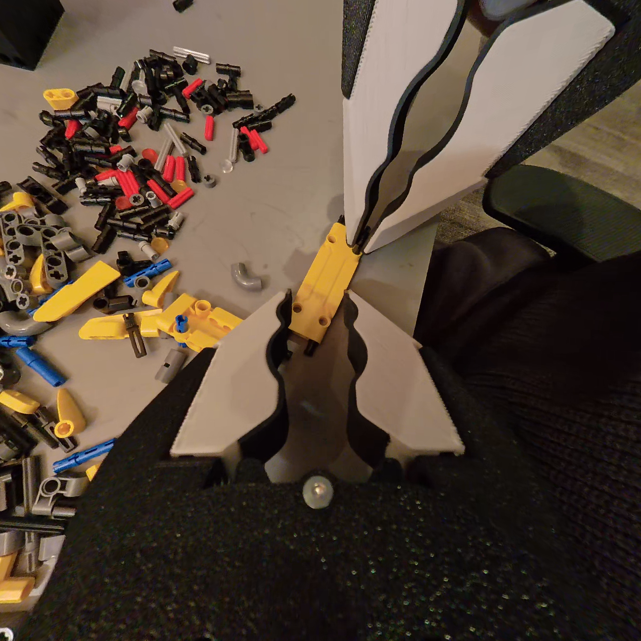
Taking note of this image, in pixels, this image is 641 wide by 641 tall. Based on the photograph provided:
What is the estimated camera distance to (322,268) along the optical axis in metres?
0.15

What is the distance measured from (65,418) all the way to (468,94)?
201mm

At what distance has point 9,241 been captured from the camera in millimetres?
132

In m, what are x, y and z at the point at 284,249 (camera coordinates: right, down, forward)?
(-0.022, -0.043, 0.162)

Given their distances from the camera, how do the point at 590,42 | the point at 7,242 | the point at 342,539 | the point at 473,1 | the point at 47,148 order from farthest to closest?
the point at 47,148 > the point at 7,242 > the point at 473,1 > the point at 590,42 > the point at 342,539

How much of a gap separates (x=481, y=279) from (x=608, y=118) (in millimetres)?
1967

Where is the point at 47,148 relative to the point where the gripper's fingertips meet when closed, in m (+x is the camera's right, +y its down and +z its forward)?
(-0.155, -0.083, 0.000)

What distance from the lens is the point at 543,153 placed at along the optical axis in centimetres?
124.0

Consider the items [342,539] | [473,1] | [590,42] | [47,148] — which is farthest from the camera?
[47,148]

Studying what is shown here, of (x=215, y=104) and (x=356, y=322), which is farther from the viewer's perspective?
(x=215, y=104)

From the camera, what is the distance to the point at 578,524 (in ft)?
0.36

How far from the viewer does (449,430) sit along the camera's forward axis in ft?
0.22

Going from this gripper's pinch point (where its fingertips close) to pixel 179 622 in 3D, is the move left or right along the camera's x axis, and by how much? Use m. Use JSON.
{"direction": "left", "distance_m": 0.020}

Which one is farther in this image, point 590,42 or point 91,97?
point 91,97

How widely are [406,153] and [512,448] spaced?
0.654 ft

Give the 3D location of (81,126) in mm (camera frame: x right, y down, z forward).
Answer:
(-140, -114, 158)

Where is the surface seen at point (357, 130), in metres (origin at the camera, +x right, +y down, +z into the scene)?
(0.015, -0.076, 0.107)

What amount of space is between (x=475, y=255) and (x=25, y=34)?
366 millimetres

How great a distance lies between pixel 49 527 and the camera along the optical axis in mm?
109

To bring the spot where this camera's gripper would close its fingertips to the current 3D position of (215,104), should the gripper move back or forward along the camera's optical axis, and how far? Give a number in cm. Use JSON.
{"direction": "forward", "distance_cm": 2.0}

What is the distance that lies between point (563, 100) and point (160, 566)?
0.480 ft

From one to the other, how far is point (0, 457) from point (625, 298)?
0.32 metres

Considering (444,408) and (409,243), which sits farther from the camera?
(409,243)

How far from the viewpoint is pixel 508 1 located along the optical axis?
8.7 centimetres

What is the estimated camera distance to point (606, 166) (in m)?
1.28

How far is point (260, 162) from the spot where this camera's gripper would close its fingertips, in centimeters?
9.9

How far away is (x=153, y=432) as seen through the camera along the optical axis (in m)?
0.07
